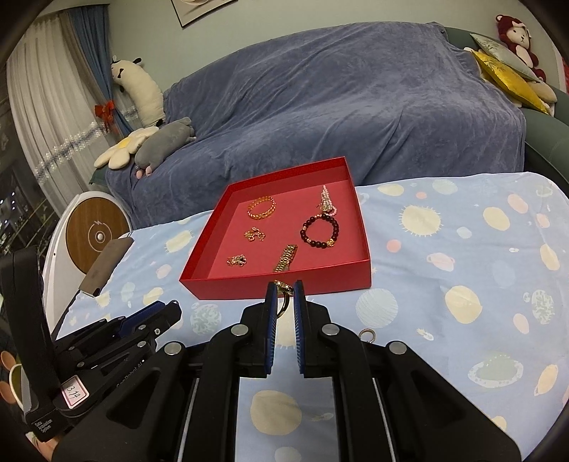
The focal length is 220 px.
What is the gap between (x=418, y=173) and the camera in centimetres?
67.5

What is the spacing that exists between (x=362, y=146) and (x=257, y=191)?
0.47 meters

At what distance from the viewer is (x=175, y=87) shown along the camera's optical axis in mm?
1241

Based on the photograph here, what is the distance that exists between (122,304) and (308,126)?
2.616 feet

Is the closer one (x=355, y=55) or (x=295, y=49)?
(x=355, y=55)

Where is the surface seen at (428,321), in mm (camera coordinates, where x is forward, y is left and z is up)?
(174, -146, -93)

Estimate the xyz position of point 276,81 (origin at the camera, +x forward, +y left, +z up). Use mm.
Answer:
(972, 44, 793)

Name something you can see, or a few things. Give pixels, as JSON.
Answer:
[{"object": "glossy gold-coloured ring", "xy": [283, 297]}]

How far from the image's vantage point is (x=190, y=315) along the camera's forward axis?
274 mm

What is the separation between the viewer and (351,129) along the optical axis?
0.69m

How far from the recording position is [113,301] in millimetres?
342

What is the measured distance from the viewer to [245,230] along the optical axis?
1.260 feet

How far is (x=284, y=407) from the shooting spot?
0.16 m

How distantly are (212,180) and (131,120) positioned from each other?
1.40 metres

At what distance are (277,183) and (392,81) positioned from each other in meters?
0.93

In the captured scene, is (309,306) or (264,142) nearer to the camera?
(309,306)

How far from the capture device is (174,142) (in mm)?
1108

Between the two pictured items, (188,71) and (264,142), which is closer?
(264,142)
